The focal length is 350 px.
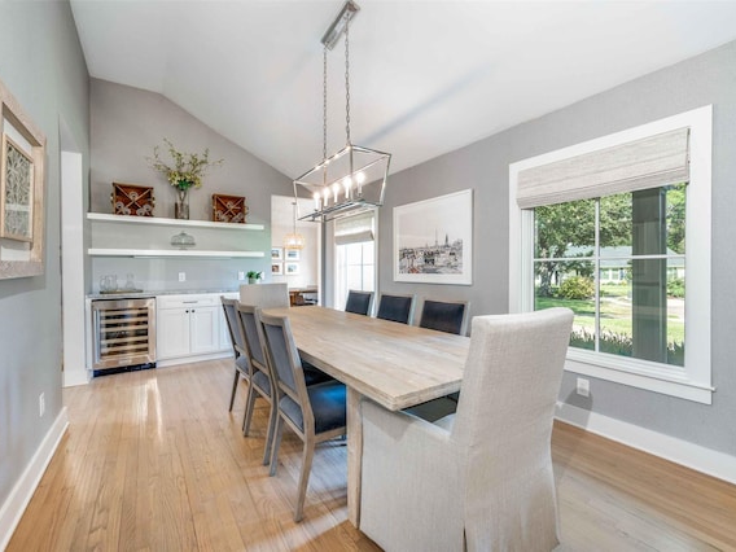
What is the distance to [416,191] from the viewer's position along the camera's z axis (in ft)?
13.4

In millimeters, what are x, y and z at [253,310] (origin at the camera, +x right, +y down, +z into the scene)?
(-664, 199, 1994)

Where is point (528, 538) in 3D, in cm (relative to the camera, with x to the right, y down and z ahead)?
(60, 98, 130)

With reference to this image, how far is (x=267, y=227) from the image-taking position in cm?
530

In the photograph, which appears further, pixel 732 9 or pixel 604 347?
pixel 604 347

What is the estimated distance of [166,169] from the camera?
460cm

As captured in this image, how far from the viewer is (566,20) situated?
6.71 ft

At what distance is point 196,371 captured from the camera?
158 inches

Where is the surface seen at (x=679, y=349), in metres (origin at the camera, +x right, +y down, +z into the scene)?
(1.94, 0.46, 2.17)

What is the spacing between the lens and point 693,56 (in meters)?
2.01

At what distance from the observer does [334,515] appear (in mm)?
1678

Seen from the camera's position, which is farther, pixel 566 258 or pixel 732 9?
pixel 566 258

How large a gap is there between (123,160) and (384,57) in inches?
143

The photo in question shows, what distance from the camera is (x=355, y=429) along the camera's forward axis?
155cm

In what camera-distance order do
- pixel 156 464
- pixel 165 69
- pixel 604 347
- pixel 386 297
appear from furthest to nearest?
pixel 165 69 → pixel 386 297 → pixel 604 347 → pixel 156 464

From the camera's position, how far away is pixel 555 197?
2.66 meters

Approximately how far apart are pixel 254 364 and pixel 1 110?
1750 mm

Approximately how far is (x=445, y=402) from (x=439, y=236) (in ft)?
6.93

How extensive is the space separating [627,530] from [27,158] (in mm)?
3372

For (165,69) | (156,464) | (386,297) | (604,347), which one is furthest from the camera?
(165,69)

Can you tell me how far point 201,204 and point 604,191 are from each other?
15.4 feet

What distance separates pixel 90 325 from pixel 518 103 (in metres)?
4.69

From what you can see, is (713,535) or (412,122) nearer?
(713,535)
